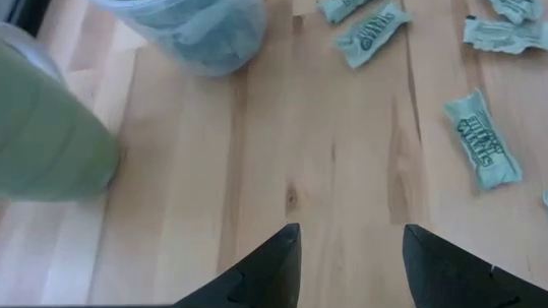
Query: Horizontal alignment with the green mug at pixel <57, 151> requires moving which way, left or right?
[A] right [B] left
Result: [B] left
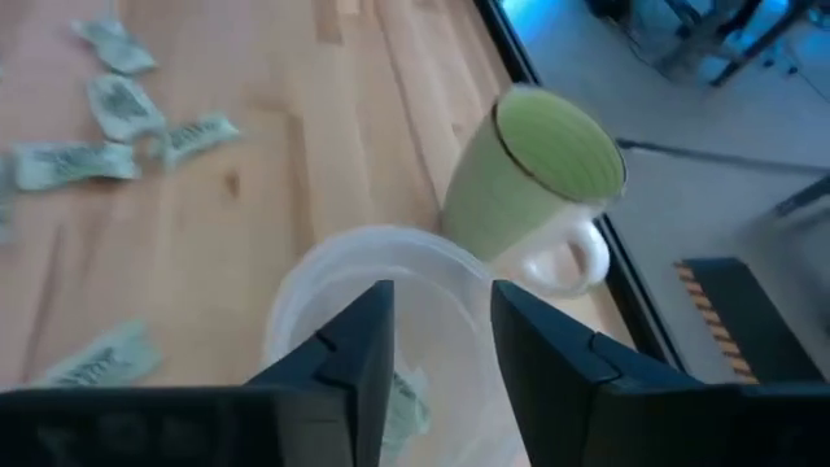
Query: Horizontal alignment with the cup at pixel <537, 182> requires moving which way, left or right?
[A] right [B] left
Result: [A] right
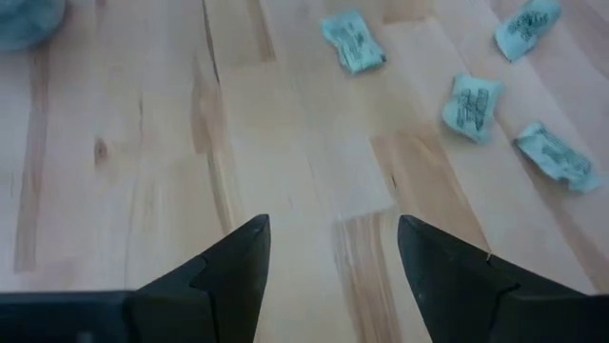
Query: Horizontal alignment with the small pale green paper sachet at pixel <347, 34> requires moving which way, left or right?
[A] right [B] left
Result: [A] right
